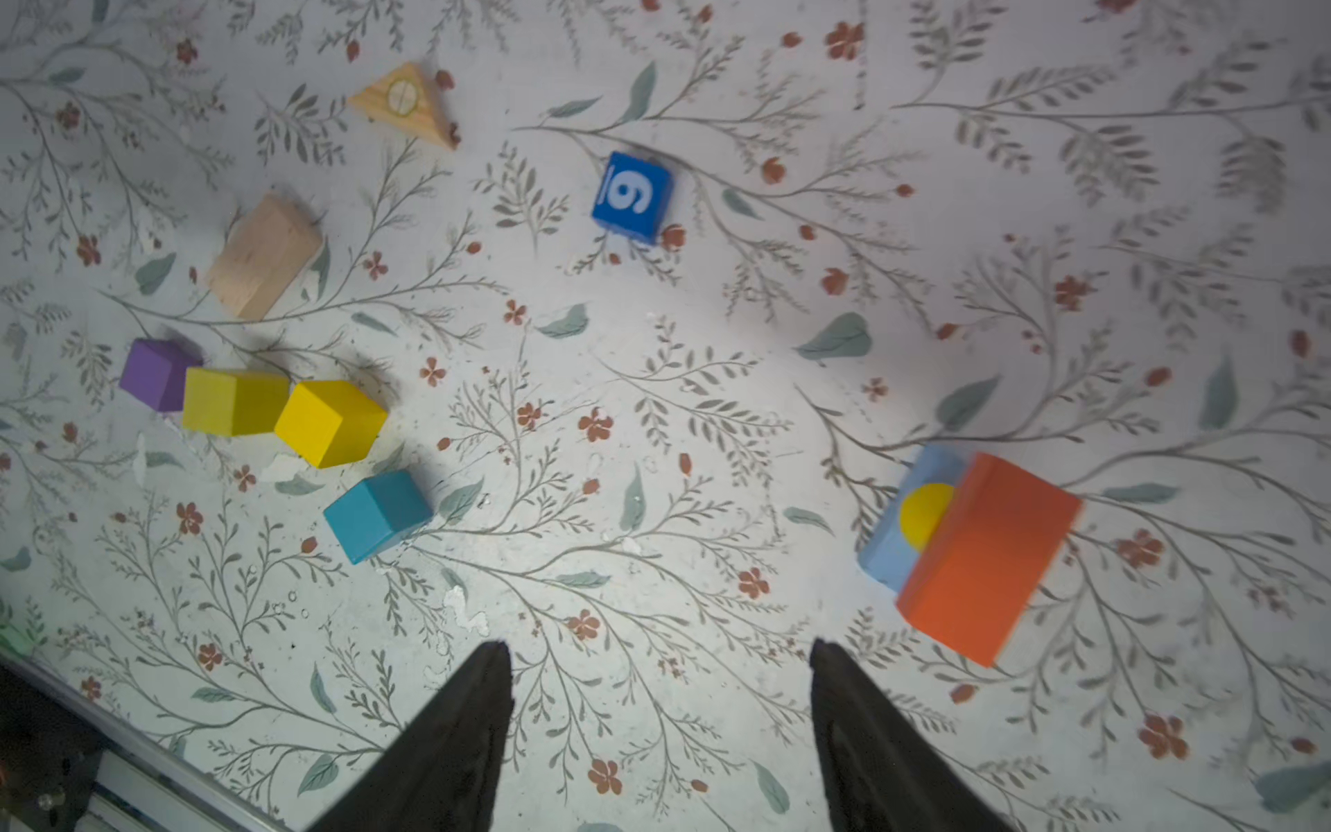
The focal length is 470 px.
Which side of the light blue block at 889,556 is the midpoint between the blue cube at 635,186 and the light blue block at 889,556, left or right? Left.
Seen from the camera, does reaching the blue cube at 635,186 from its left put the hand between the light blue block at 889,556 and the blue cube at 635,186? No.
